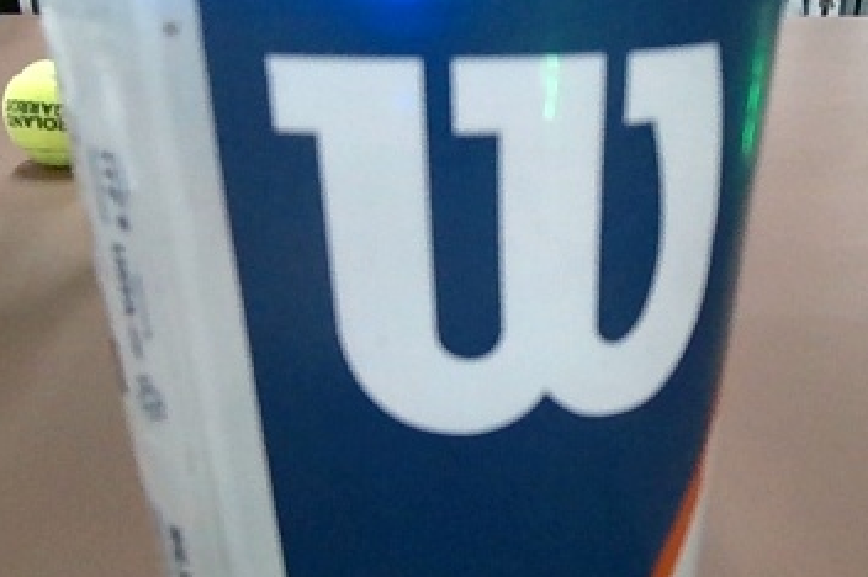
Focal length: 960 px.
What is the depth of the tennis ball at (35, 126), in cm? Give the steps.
Actual size ~ 6.1 cm
Edges: (24, 70), (43, 164)
Size in the image = sqrt((43 - 24)**2 + (164 - 70)**2) = 96 px
Depth = focal length * actual size / size in the image = 960 * 6.1 / 96 = 61.0 cm
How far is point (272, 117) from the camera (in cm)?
7.2
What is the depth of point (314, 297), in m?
0.078
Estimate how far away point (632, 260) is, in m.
0.081
